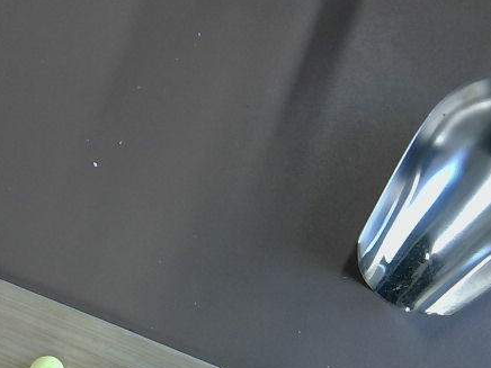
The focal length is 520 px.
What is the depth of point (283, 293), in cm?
32.8
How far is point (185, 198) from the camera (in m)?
0.348
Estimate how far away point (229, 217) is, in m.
0.342
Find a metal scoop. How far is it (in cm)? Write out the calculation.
Location: (448, 230)
Opposite edges: (446, 97), (446, 313)
Span in the image = 313 - 97 = 216 px
Real span: about 12.4 cm
Distance = focal length * real span / span in the image = 520 * 12.4 / 216 = 29.9 cm
